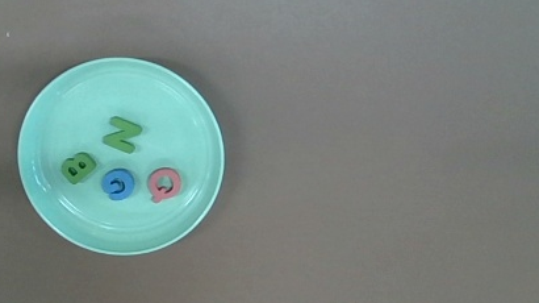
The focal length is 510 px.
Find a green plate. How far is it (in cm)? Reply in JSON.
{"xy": [116, 112], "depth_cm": 50.3}
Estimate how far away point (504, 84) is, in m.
0.517
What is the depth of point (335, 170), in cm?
53.0
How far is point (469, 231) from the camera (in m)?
0.553
